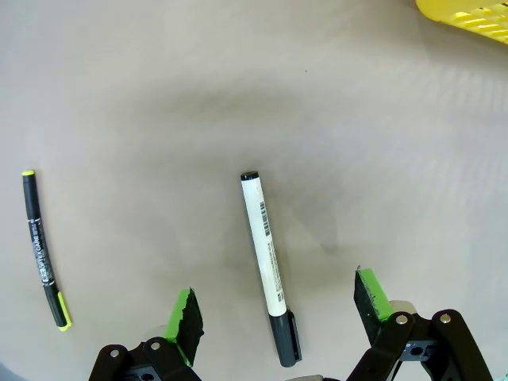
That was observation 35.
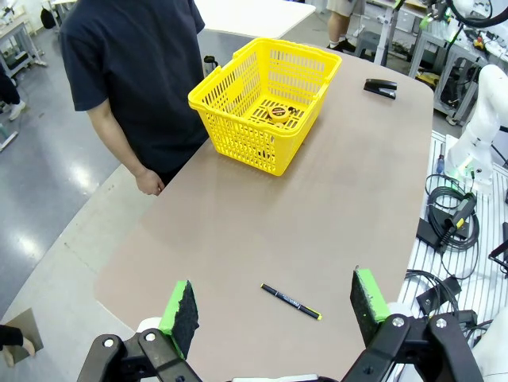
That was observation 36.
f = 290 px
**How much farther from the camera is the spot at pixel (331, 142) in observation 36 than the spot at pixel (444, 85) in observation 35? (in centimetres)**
62.5 cm

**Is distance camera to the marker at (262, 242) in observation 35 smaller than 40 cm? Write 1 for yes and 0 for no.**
1

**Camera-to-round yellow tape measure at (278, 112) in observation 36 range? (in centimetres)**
81.4 cm

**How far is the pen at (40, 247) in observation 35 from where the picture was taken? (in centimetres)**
16.9 cm

